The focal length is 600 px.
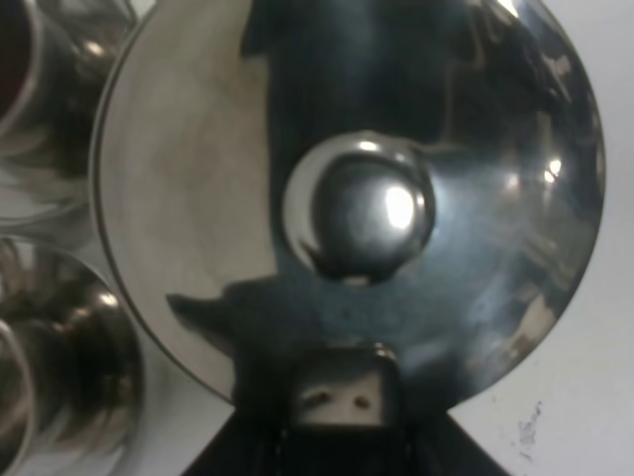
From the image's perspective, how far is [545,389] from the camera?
204 millimetres

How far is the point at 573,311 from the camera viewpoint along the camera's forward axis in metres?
0.203

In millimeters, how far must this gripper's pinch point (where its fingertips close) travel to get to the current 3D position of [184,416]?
95

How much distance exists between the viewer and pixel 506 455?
0.206 meters

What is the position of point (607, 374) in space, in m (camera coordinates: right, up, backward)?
(0.095, -0.044, -0.202)

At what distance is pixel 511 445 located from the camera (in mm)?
206

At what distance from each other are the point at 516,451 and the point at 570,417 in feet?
0.069

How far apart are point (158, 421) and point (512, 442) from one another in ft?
0.390

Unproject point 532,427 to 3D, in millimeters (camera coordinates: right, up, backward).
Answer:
(71, -63, -205)

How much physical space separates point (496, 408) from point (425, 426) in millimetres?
123

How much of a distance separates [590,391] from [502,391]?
0.028 m

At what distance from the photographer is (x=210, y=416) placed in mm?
199

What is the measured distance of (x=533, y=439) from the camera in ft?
0.672

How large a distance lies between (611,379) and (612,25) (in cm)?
11.7

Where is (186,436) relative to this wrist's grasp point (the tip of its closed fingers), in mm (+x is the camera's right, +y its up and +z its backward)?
(-48, -34, -76)

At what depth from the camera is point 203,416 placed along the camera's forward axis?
20.0 centimetres

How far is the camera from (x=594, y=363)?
202 millimetres

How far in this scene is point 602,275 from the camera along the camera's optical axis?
7.94 inches

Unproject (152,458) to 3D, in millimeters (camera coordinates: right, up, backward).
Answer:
(-56, -71, -200)
